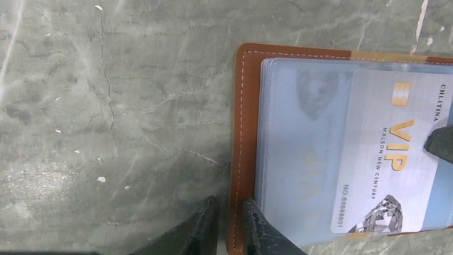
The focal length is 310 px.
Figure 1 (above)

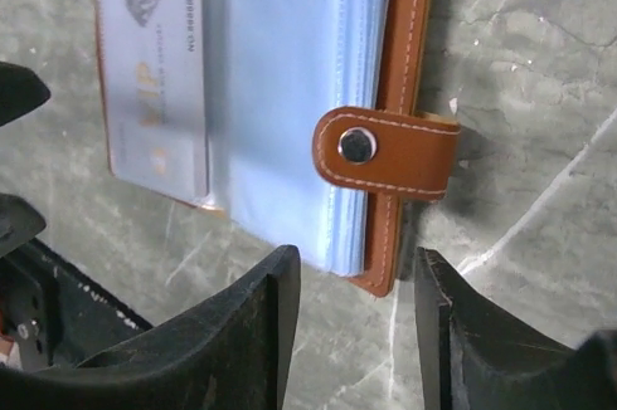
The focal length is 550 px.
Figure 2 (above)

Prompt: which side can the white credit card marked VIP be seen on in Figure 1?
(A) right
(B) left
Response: A

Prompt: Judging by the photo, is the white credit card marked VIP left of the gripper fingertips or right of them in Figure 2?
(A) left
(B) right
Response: A

